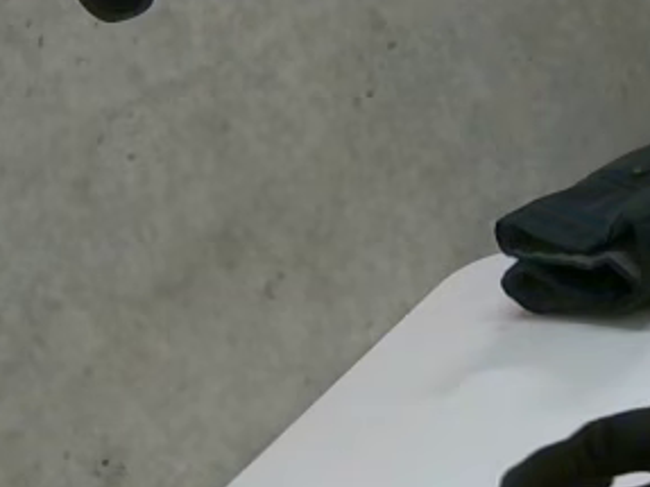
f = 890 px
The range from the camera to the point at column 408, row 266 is 36.2 in.
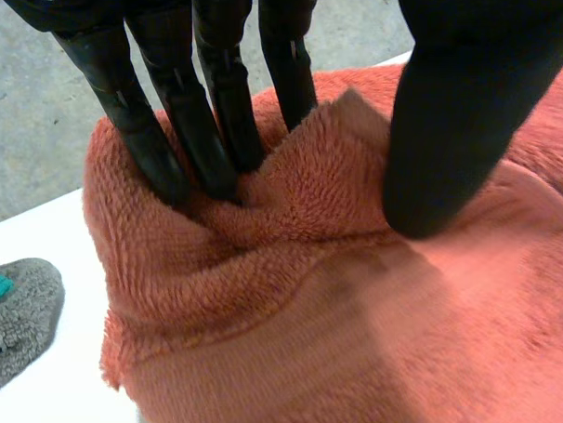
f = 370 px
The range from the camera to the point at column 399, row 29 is 28.8 in.
